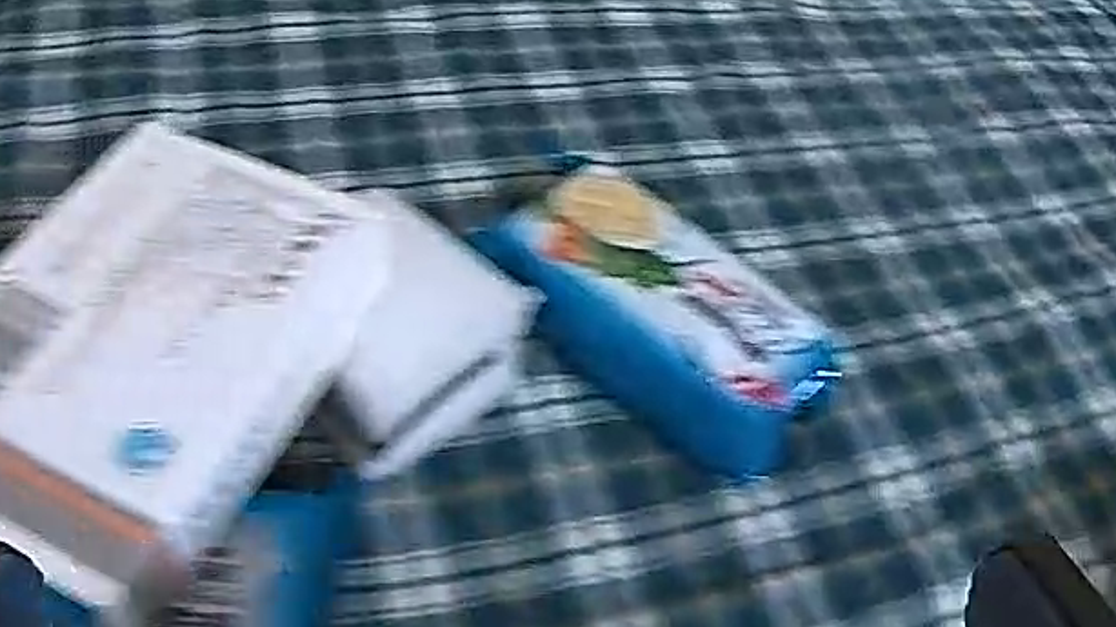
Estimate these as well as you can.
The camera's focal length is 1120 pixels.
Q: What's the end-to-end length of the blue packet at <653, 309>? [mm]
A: Roughly 81mm.
